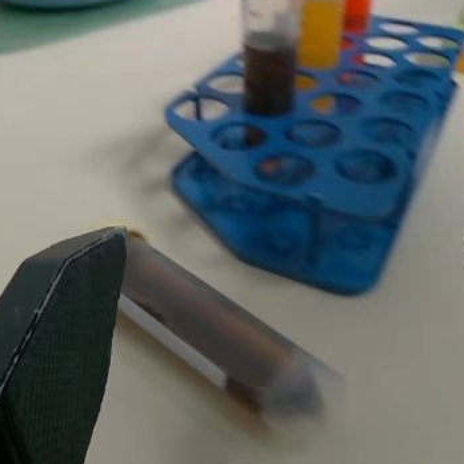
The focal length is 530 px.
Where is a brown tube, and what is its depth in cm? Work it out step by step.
Location: (216, 334)
Edges: (192, 367), (236, 304)
Apparent span = sqrt((236 - 192)^2 + (367 - 304)^2) = 77 px
Actual span: about 2.9 cm
Depth = focal length * actual span / apparent span = 530 * 2.9 / 77 = 20.0 cm
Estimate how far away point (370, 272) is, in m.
0.242
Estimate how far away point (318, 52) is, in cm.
32.4
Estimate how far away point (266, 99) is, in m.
0.269
